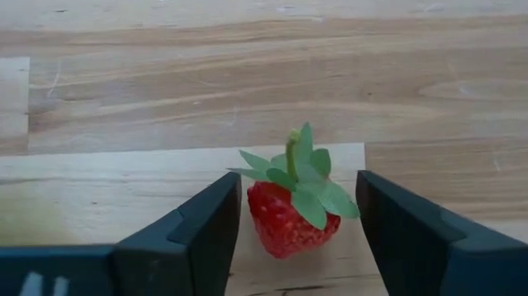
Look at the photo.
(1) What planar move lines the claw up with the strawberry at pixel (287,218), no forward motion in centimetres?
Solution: 0.6 cm left and 0.3 cm down
